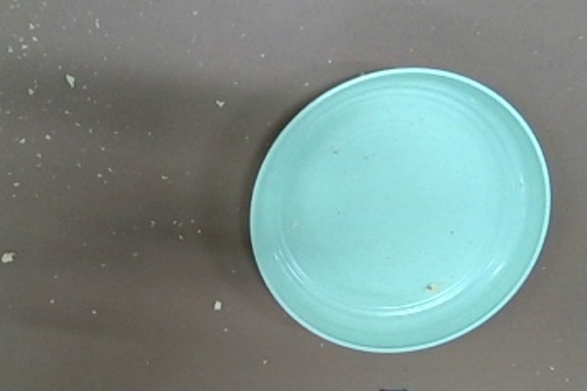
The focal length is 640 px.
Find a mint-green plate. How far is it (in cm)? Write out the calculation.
Position in the image: (399, 200)
Endpoints: (293, 317), (507, 103)
Span in pixels = √((507 - 293)² + (317 - 103)²) = 303 px
Actual span ≈ 19.8 cm
Depth = focal length × actual span / span in pixels = 640 × 19.8 / 303 = 41.8 cm
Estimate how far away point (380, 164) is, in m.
0.43
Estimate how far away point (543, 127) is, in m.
0.43
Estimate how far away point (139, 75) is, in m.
0.41
